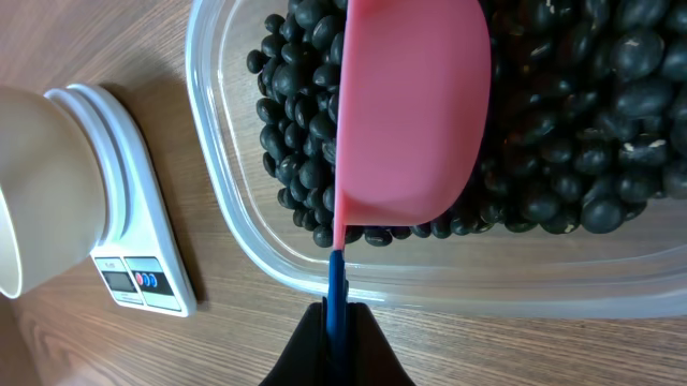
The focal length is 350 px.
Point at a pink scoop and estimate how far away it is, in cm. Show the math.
Location: (415, 69)
Edge pixels: (339, 122), (482, 127)
Apparent size = sqrt((482 - 339)^2 + (127 - 122)^2) = 143 px
Physical size: about 3.7 cm
Distance = focal length * physical size / apparent size = 350 * 3.7 / 143 = 9.1 cm
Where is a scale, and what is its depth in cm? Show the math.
Location: (134, 253)
Edge pixels: (80, 83), (154, 311)
Apparent size = sqrt((154 - 80)^2 + (311 - 83)^2) = 240 px
Physical size: about 21.3 cm
Distance = focal length * physical size / apparent size = 350 * 21.3 / 240 = 31.1 cm
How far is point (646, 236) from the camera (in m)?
0.125
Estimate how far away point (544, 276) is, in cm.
14.8
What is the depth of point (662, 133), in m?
0.080
